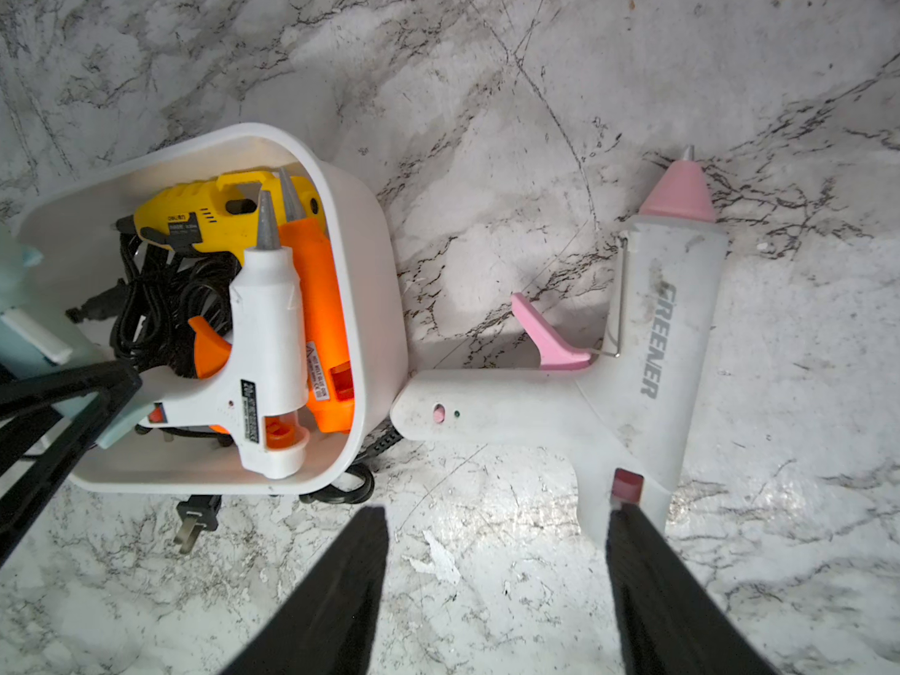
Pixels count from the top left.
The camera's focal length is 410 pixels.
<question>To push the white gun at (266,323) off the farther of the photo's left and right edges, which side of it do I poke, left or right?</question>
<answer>Left.</answer>
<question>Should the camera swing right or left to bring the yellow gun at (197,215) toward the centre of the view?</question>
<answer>Left.</answer>
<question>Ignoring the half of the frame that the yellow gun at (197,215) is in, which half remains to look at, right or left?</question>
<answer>Right.</answer>
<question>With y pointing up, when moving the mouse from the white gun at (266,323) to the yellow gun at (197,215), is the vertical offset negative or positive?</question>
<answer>Positive.</answer>
